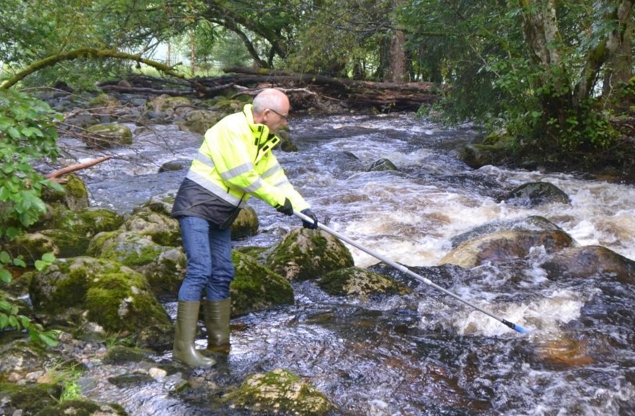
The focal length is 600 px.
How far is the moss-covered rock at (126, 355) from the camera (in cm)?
450.4
